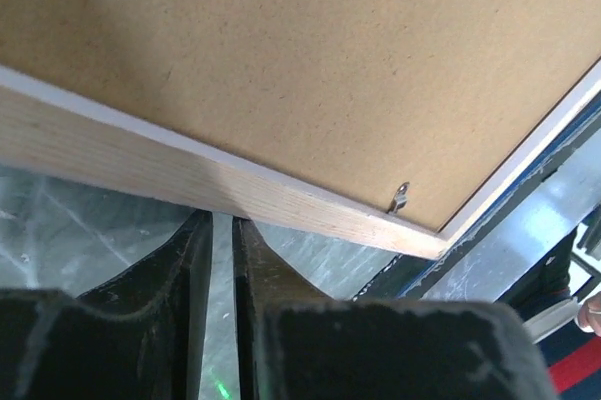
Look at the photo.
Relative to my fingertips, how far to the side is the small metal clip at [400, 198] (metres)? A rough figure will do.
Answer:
right: 0.08
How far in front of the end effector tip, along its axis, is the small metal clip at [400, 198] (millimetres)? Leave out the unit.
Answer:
40
